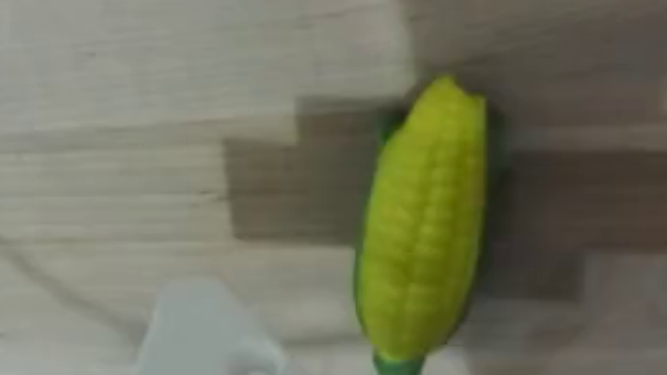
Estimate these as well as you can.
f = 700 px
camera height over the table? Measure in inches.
7.4 inches
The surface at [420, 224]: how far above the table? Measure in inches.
1.3 inches
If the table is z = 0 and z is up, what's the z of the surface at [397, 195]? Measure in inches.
1.1 inches
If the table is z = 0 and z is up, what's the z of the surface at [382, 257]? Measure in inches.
1.2 inches
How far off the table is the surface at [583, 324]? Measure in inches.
0.0 inches
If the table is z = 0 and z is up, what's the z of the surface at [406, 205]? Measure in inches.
1.1 inches
